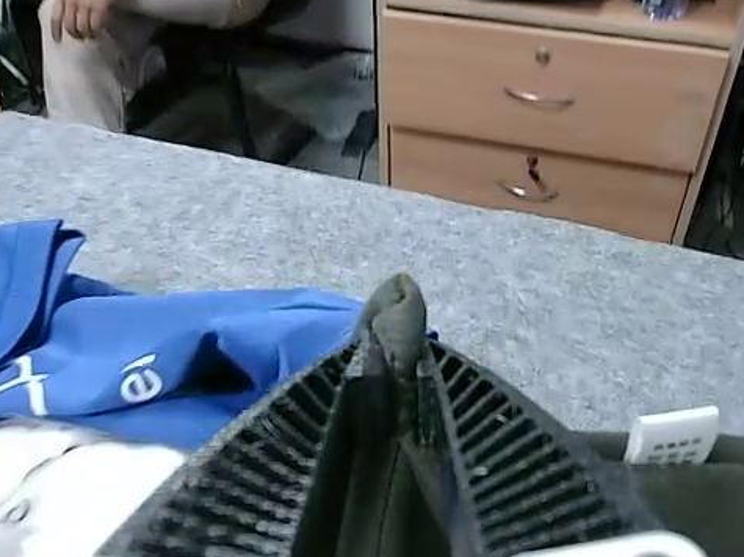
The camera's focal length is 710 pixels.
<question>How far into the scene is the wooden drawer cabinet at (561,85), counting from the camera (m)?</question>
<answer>1.044 m</answer>
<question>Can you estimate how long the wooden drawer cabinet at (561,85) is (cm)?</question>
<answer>48.2 cm</answer>
